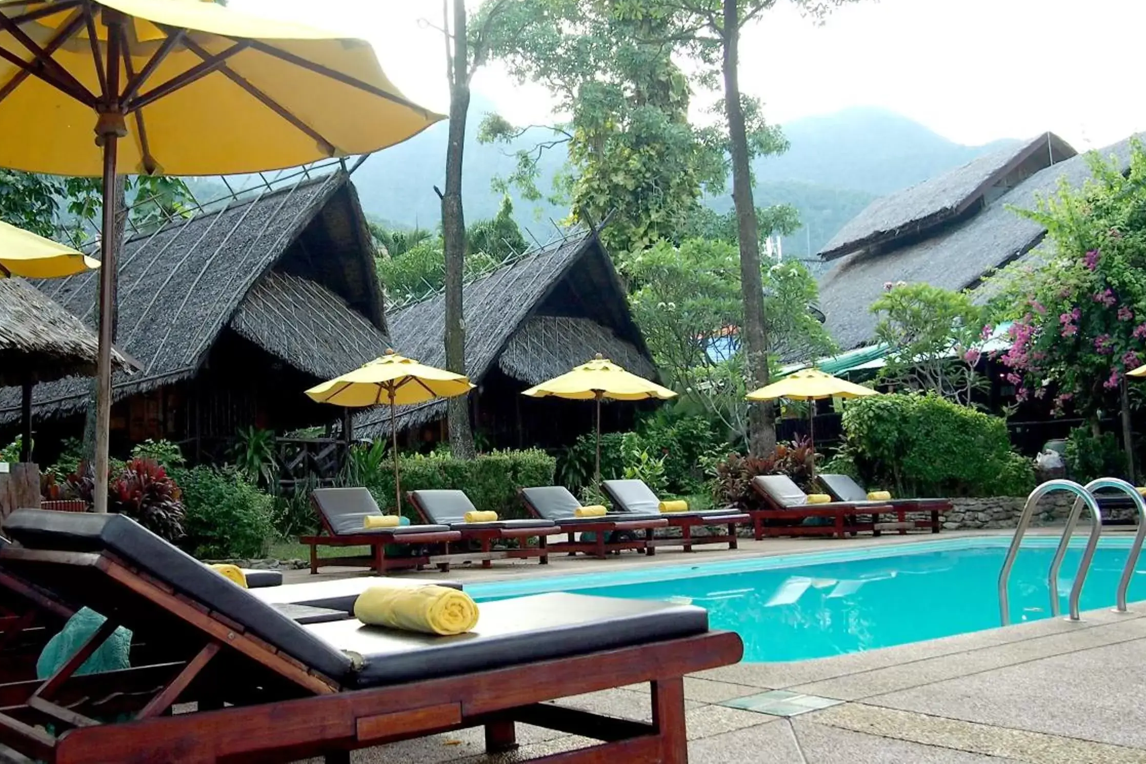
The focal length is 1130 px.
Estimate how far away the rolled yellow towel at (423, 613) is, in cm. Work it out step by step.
Endpoints: (353, 602), (479, 616)
Physical span ~ 26.6 cm
Span in the image = sqrt((479 - 353)**2 + (616 - 602)**2) = 127 px
Distance = focal length * physical span / span in the image = 1130 * 26.6 / 127 = 236.7 cm
